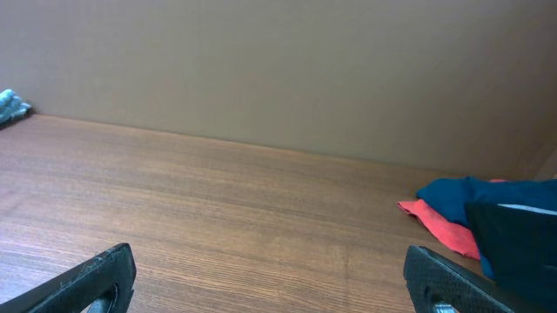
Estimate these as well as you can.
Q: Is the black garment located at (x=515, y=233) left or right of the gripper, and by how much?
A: 11.8in right
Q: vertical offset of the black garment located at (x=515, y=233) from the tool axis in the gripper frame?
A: 6.4in down
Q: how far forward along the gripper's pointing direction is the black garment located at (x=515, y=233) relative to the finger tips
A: 8.3in
